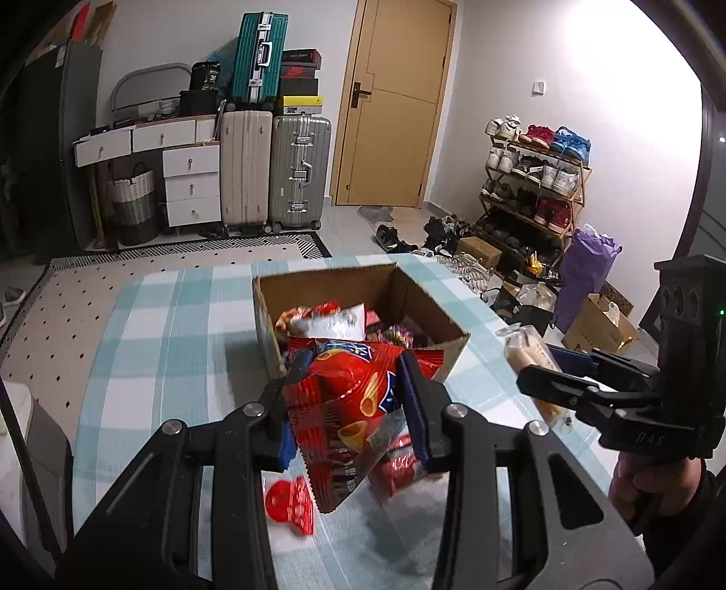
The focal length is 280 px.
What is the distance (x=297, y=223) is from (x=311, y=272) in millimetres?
1798

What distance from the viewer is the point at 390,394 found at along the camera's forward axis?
102mm

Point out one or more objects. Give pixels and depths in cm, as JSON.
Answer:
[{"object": "open cardboard box", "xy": [435, 307], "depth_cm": 39.0}, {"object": "red chip bag", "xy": [350, 408], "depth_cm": 8.9}]

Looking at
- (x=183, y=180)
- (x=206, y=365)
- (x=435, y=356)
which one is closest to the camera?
(x=435, y=356)

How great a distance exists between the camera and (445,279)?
70.0cm

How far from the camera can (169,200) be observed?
159.4 cm

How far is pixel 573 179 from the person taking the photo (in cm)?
126.8

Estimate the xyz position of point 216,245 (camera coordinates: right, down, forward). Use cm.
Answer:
(-99.7, -27.9, 180.4)

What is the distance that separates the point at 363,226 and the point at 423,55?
1.939m

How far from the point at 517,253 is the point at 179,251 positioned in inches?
94.01

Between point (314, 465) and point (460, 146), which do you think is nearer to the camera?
point (314, 465)

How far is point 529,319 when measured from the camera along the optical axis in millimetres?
1123

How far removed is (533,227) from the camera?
177.9cm

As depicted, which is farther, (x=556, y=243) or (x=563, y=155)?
(x=556, y=243)

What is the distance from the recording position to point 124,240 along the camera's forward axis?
61.21 inches

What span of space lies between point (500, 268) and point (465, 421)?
7.007ft

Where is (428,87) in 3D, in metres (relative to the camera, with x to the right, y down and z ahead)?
(0.751, -2.047, 2.296)

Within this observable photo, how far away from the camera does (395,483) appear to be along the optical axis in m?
0.252
